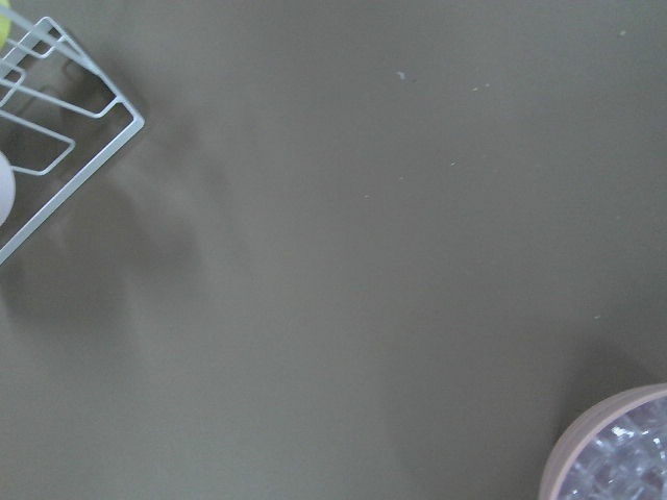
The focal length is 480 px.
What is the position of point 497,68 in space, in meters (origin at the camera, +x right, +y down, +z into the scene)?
(0.133, -0.150, 0.393)

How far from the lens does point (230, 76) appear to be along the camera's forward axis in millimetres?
421

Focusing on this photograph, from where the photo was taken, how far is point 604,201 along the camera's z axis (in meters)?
0.380

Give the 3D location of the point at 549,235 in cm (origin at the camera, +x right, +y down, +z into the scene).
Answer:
(17.1, -1.3, 38.4)

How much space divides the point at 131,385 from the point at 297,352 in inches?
5.91

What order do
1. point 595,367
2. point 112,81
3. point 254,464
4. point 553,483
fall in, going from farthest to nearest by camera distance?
1. point 112,81
2. point 254,464
3. point 595,367
4. point 553,483

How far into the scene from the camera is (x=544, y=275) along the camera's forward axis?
383mm

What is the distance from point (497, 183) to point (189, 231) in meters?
0.262

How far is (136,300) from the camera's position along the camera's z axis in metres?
0.424

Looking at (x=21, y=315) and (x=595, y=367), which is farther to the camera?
(x=21, y=315)

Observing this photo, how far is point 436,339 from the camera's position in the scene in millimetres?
392

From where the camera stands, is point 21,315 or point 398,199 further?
point 21,315

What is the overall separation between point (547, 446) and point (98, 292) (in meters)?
0.396

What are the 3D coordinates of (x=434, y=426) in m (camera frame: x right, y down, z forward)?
(0.080, 0.140, 0.390)

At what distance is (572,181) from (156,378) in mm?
381

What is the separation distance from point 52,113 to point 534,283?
44.5 cm

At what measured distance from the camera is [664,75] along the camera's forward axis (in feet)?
1.237

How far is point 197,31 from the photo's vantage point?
426 millimetres

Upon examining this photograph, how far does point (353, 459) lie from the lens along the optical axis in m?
0.396

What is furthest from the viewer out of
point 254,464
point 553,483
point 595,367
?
point 254,464

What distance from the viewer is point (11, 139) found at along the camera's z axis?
443mm

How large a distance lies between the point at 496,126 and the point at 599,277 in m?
0.144

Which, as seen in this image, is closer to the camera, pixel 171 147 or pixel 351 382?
pixel 351 382
